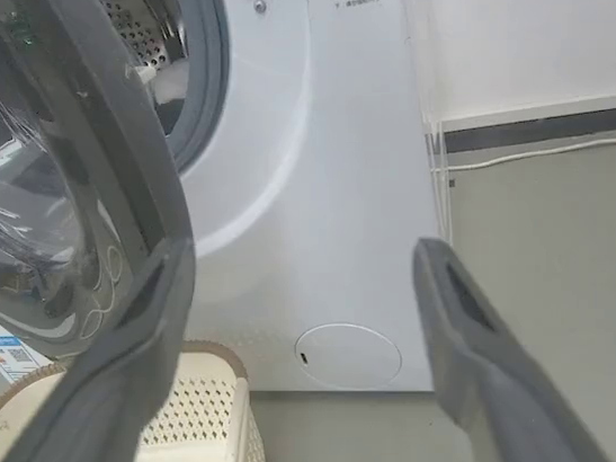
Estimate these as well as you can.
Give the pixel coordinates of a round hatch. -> x=347, y=356
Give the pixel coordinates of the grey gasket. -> x=216, y=49
